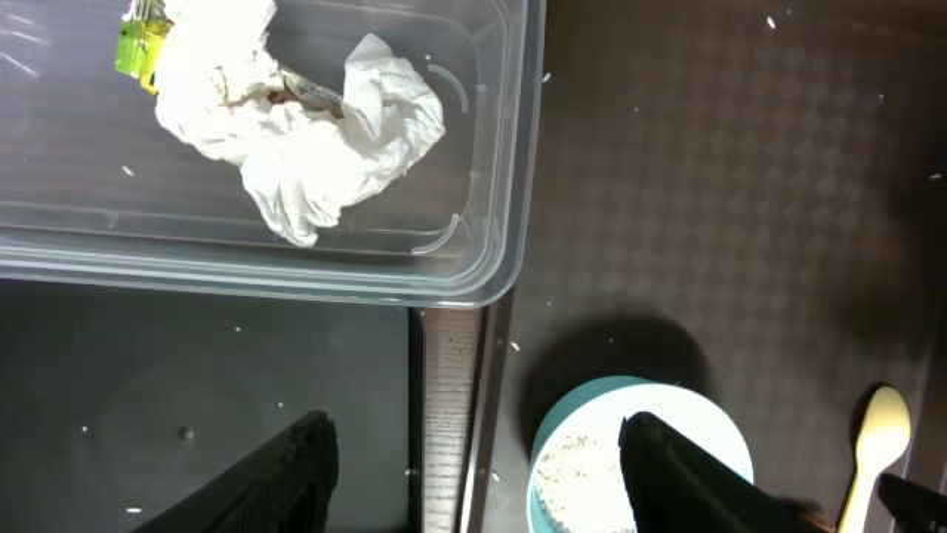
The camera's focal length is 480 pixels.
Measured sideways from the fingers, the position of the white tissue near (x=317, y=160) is 6.5 cm left.
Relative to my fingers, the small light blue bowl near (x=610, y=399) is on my right.
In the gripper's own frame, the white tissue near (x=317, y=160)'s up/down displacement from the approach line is 2.5 cm up.
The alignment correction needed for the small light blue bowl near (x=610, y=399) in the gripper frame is 6.7 cm right and 9.2 cm down.
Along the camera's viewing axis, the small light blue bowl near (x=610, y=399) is 24.0 cm out.
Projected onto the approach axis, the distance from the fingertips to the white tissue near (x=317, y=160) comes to 12.5 cm.
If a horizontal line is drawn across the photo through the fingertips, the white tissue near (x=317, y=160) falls above it.
